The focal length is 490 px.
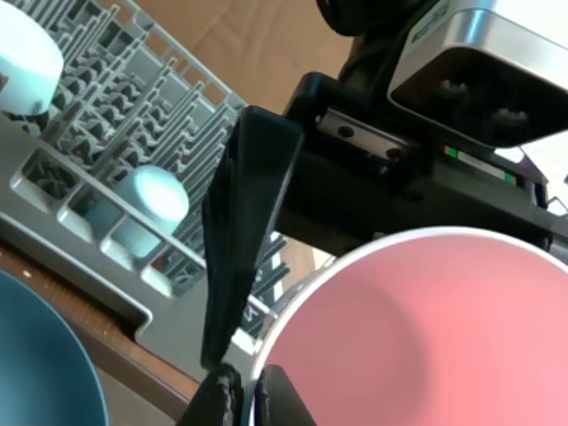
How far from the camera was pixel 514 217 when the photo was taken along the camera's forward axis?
0.17 metres

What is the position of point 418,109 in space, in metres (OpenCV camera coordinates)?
(0.042, -0.033, 0.160)

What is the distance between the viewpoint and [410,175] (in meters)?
0.17

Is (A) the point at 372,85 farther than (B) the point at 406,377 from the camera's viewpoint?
Yes

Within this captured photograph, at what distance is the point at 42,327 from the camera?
11.77 inches

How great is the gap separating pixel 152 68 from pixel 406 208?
2.220 feet

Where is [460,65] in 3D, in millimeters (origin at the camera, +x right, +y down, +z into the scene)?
(43, -37, 125)

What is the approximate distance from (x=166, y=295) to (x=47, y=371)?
0.380 feet

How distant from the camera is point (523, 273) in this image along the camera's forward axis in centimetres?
10.9

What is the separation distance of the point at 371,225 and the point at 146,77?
66.1 centimetres

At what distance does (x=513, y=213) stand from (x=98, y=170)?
436mm

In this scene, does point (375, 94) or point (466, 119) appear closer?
point (466, 119)

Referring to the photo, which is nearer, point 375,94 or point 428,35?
point 428,35

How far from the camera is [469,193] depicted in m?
0.17

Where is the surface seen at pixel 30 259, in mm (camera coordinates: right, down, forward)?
(-206, 38, 381)

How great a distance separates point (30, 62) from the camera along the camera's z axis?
1.305 feet

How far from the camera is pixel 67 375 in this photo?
11.65 inches

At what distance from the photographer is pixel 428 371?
0.13 m

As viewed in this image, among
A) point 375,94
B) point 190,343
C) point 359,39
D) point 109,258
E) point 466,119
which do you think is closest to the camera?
point 466,119

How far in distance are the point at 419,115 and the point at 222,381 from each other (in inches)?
4.56

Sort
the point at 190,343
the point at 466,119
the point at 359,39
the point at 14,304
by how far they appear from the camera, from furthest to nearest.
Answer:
1. the point at 190,343
2. the point at 14,304
3. the point at 359,39
4. the point at 466,119

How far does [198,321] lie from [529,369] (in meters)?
0.32

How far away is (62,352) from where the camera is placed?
0.30 meters
